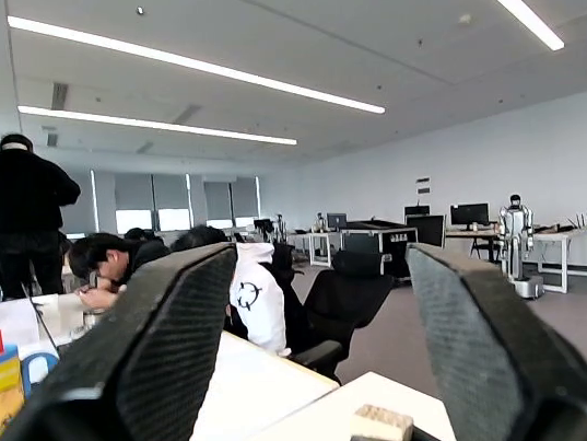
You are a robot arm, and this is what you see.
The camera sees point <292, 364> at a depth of 83 centimeters.
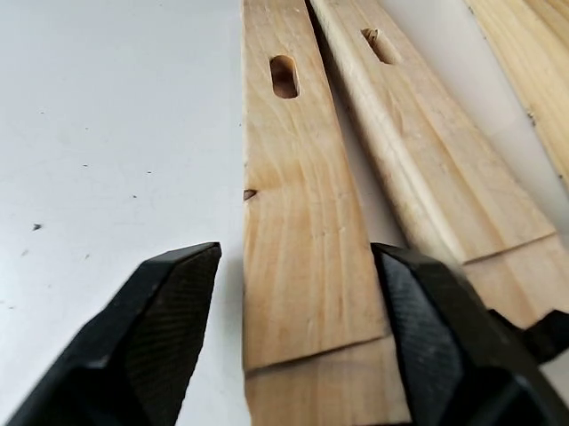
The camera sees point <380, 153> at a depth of 11 centimeters.
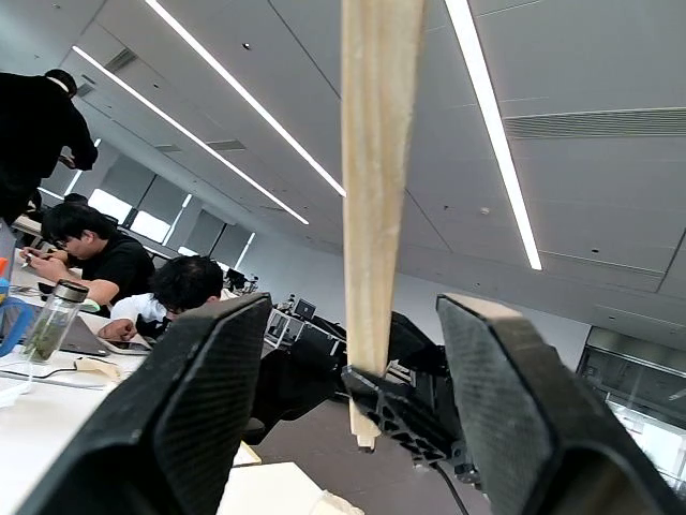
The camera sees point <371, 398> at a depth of 16 centimeters.
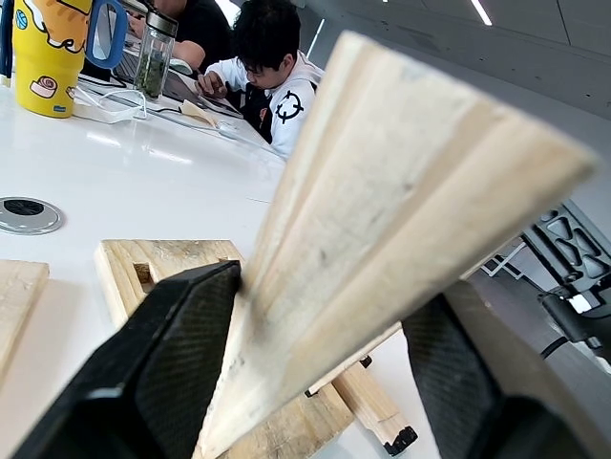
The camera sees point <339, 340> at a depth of 7 centimeters.
